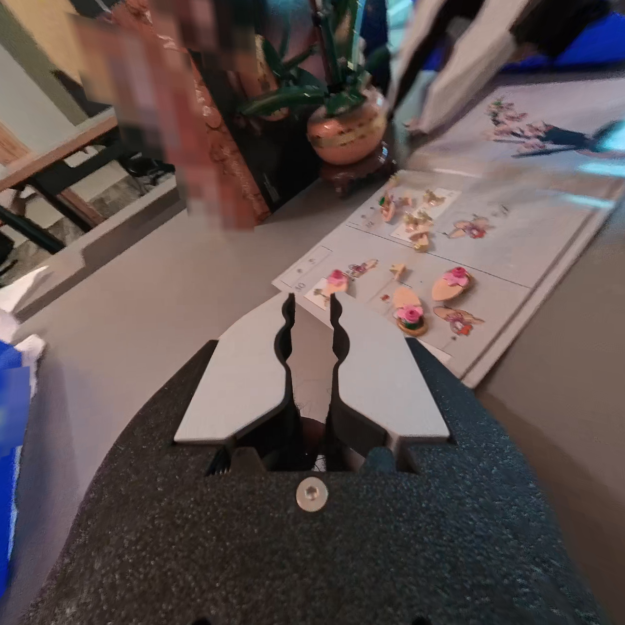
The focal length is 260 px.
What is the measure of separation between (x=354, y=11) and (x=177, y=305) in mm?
330

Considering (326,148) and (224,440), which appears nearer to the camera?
(224,440)

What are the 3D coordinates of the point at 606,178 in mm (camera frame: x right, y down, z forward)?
(221, -101, 197)

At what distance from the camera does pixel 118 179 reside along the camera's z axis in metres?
3.757

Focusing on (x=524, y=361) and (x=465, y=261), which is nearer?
(x=524, y=361)

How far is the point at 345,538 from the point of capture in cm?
4.4

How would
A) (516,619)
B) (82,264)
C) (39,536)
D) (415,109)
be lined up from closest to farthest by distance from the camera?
(516,619) < (39,536) < (415,109) < (82,264)

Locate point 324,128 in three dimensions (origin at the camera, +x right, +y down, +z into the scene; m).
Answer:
(0.011, -0.176, 0.251)

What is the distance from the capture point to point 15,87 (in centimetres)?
301.0

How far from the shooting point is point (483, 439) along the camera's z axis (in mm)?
62

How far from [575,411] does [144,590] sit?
172mm

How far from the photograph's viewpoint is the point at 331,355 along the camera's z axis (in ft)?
0.603

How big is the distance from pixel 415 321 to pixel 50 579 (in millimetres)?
266

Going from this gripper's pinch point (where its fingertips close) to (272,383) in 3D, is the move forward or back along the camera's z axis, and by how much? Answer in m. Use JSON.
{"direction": "back", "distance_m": 0.066}

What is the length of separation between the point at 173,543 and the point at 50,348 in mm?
385

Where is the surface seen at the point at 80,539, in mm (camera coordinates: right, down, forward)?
(-42, 41, 48)

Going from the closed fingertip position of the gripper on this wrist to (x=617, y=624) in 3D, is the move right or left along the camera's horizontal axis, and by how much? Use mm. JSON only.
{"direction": "right", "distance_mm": 102}

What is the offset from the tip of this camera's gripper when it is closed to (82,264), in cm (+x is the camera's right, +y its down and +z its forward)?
(-37.8, -7.0, 28.6)

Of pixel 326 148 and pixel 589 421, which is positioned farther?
pixel 326 148

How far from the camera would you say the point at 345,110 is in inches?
8.52

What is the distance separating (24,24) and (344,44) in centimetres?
28.6

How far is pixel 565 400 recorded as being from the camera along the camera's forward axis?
128 mm

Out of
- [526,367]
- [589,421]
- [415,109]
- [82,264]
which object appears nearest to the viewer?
[589,421]

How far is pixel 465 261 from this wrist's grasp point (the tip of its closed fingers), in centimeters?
12.7

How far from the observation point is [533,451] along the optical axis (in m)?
0.120

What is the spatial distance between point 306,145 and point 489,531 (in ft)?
1.177

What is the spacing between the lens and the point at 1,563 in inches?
6.27
